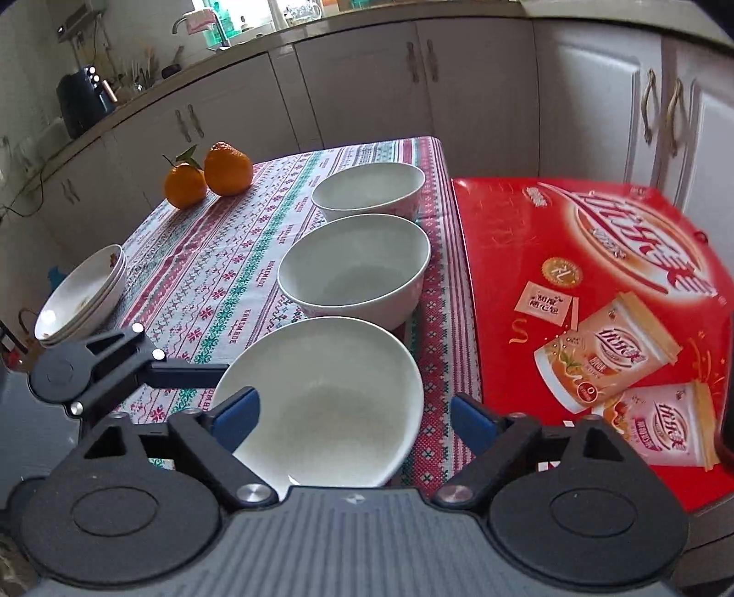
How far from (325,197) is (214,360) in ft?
0.642

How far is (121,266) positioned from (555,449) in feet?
1.555

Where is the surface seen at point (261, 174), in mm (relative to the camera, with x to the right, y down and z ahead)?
(-168, -250, 556)

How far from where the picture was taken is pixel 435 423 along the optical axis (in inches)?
7.62

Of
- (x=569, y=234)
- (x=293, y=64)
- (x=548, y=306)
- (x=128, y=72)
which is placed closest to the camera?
(x=548, y=306)

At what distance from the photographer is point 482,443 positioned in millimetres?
102

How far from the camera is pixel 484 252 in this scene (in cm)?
30.8

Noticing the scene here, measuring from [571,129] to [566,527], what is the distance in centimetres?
102.9

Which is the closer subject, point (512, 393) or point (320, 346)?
point (320, 346)

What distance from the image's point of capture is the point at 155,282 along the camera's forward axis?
0.388 m

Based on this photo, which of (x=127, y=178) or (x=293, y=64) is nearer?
(x=293, y=64)

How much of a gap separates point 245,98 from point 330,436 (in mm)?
1180

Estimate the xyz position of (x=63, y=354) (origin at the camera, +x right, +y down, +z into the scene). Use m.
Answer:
(-0.173, 0.023, 0.146)

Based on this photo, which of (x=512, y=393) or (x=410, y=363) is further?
(x=512, y=393)

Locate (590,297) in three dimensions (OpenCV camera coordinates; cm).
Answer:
(20.3, -1.6, 24.4)

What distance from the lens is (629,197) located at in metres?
0.324

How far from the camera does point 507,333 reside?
0.243m

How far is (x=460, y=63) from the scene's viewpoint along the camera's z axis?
816 millimetres

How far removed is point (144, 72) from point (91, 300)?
1649mm

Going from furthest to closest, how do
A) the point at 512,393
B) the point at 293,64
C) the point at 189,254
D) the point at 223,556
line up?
1. the point at 293,64
2. the point at 189,254
3. the point at 512,393
4. the point at 223,556

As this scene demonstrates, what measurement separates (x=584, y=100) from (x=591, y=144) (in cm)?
11.7

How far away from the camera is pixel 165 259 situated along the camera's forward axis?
423 millimetres

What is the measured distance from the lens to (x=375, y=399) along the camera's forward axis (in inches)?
6.52
